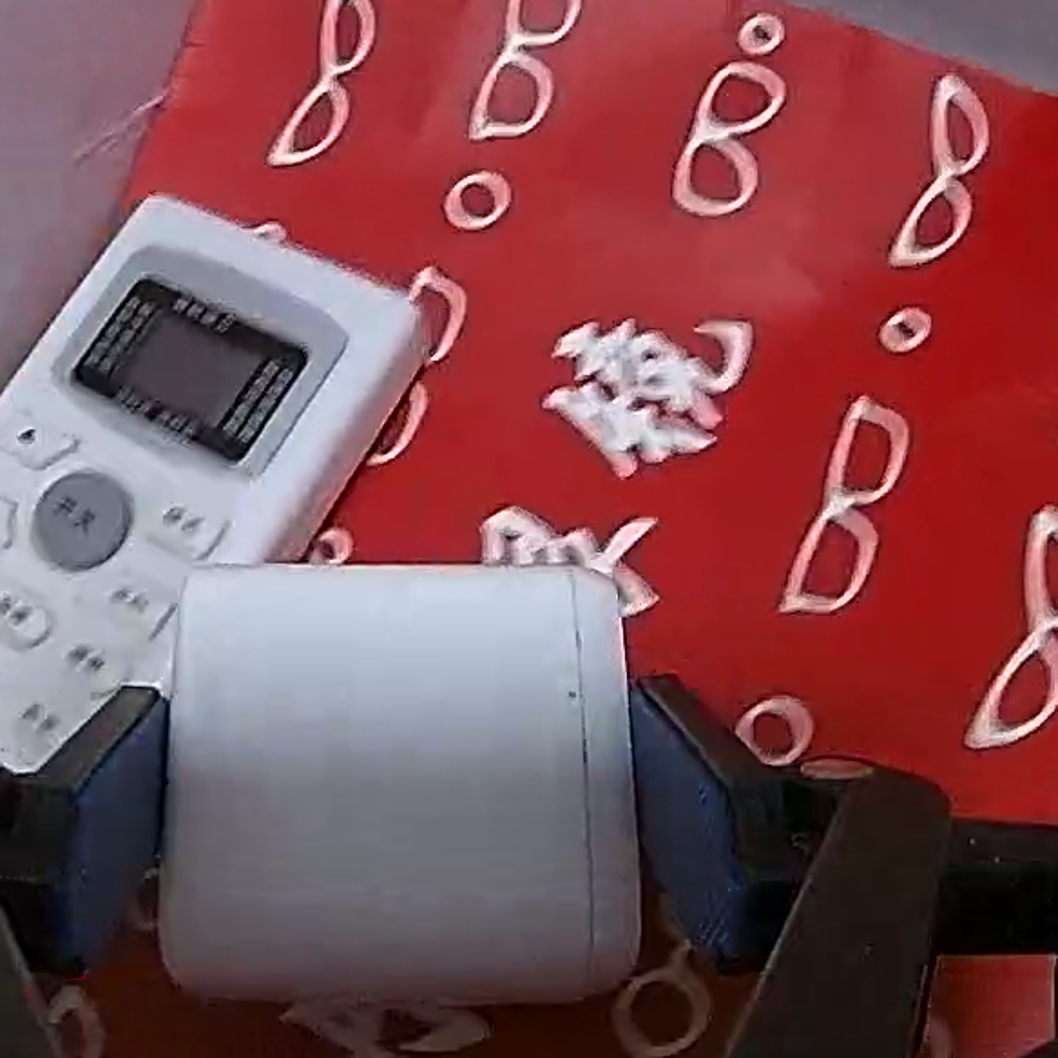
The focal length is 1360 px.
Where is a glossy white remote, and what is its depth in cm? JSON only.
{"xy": [212, 384], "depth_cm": 19.7}
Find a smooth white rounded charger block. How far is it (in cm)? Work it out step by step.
Location: (394, 752)
Edge pixels: (399, 567), (399, 1000)
Size in pixels = 1000 − 567 = 433 px
True size ≈ 4.7 cm
Distance = focal length × true size ÷ size in pixels = 1360 × 4.7 ÷ 433 = 14.8 cm
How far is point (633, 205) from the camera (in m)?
0.213
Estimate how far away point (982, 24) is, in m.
0.216
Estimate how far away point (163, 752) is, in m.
0.135
